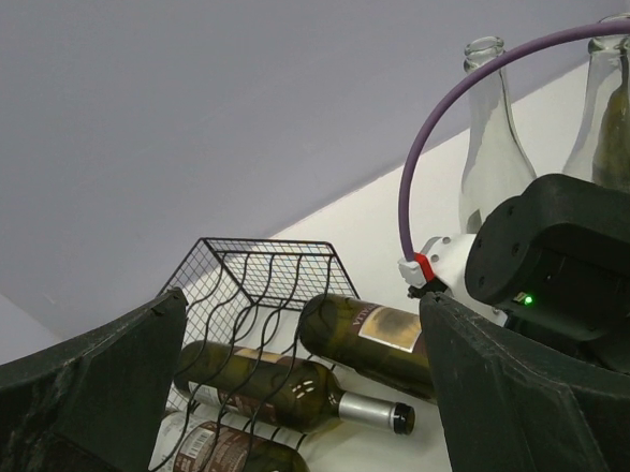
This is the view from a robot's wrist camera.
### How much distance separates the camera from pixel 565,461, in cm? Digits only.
6.1

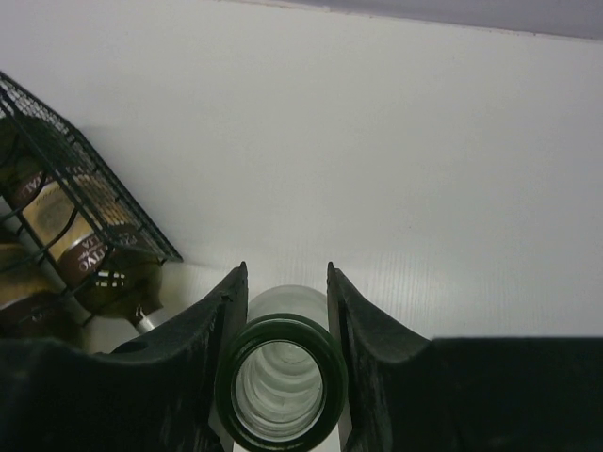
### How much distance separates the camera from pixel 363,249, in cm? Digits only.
39.0

